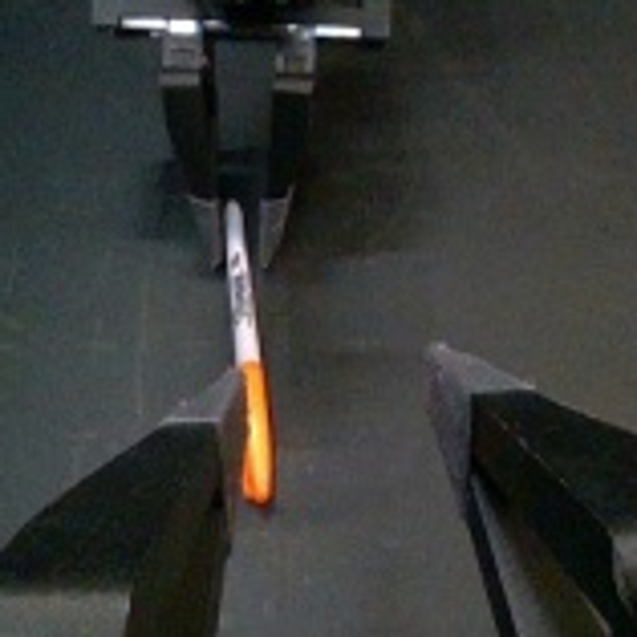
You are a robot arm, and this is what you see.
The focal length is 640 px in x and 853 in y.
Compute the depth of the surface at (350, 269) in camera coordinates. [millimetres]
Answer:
343 millimetres
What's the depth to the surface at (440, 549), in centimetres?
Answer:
28 centimetres
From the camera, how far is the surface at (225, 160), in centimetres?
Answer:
38 centimetres
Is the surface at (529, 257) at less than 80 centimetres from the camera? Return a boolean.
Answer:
True
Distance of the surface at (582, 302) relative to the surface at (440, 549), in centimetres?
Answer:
14 centimetres
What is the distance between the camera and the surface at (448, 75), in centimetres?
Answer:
42 centimetres
